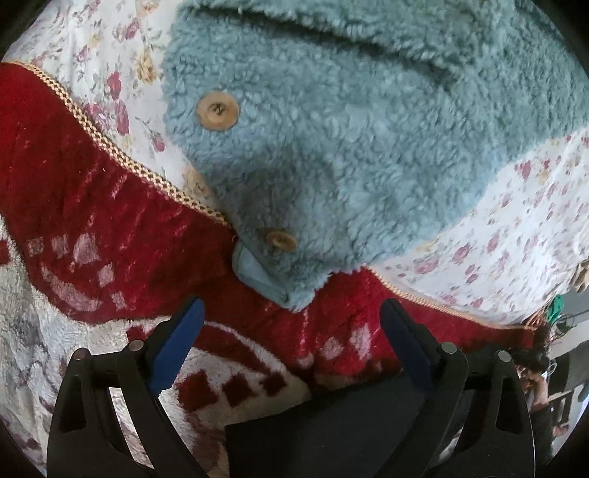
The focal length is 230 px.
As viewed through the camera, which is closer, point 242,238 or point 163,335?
point 163,335

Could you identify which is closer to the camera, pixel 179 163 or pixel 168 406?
pixel 168 406

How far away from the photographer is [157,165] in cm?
16.1

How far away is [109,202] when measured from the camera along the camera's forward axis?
0.140 meters

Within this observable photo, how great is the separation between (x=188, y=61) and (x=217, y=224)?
0.450 ft

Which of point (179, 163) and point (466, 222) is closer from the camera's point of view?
point (179, 163)

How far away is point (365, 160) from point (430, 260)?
0.520 ft

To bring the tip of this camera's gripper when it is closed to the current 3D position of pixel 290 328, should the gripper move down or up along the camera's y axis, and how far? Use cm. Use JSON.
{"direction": "down", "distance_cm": 4.0}

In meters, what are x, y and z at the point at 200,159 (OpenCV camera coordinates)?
(-0.068, -0.061, 0.152)

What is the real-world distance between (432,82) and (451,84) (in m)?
0.019

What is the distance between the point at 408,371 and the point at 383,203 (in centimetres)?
11.1

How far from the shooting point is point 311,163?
0.463 ft

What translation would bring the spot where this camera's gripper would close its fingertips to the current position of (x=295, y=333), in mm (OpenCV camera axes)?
(4, 45, 54)

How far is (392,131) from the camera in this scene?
12.5cm

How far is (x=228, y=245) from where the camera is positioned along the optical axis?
0.633ft

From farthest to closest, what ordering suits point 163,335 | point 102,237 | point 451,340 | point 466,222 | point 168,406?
point 451,340 > point 466,222 > point 102,237 > point 168,406 > point 163,335

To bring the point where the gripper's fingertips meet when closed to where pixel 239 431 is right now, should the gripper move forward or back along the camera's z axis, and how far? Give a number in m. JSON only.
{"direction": "back", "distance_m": 0.028}

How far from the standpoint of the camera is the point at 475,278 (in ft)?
0.810

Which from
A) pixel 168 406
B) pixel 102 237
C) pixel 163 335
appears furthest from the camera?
pixel 102 237

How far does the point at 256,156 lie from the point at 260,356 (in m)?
0.149

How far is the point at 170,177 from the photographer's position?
6.66 inches

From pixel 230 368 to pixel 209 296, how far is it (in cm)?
5.9

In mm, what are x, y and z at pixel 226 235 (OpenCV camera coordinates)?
(-57, -5, 195)

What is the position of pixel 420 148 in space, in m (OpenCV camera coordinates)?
(0.088, -0.063, 0.129)

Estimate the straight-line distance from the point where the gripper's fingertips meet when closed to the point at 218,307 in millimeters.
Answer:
71

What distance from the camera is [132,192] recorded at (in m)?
0.151

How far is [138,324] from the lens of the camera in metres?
0.139
